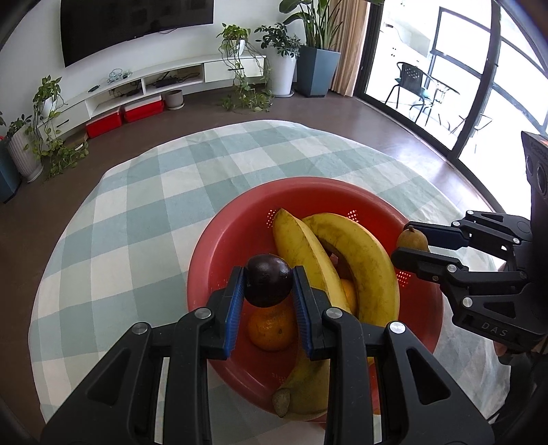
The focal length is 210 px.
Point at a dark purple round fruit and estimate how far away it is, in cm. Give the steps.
Position in the image: (268, 285)
Edge pixels: (268, 253), (268, 307)
Size in the image = 307 - 253 = 54 px
Physical size ≈ 3.0 cm
Depth = focal length * physical size / size in the image = 210 * 3.0 / 54 = 11.7 cm
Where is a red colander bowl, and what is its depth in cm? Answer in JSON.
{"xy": [219, 246], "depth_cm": 14.8}
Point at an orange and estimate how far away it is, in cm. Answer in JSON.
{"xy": [271, 329], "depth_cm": 12.9}
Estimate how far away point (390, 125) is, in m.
1.721
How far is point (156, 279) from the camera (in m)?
0.175
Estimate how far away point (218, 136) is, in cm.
33.7
